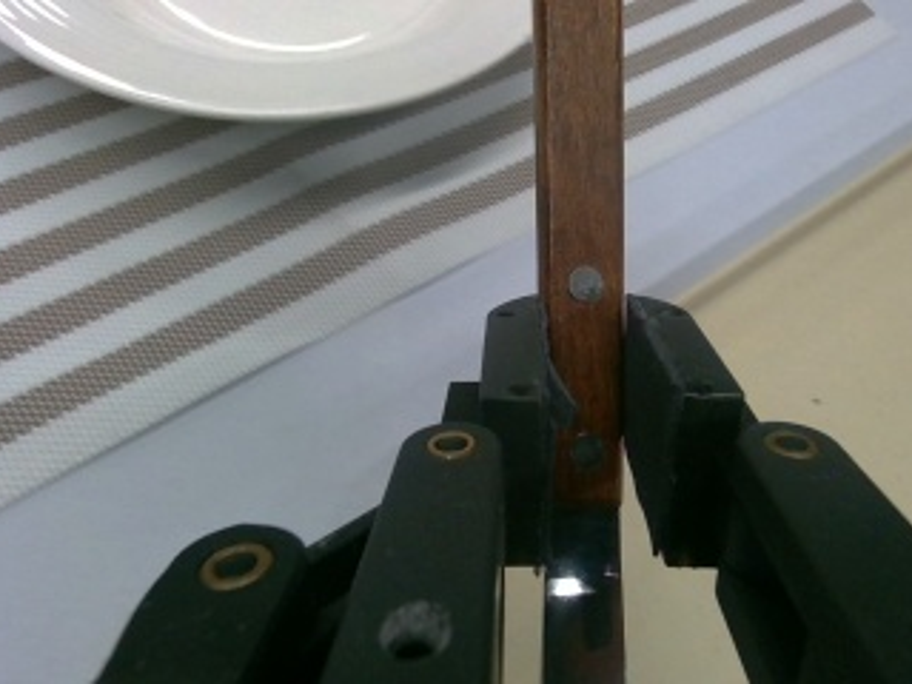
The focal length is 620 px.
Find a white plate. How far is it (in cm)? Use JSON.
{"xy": [218, 58], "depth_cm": 19.0}
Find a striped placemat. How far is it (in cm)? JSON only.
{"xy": [155, 246], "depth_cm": 18.5}
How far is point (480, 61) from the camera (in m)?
0.19
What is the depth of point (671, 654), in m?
0.17
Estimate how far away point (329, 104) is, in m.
0.17
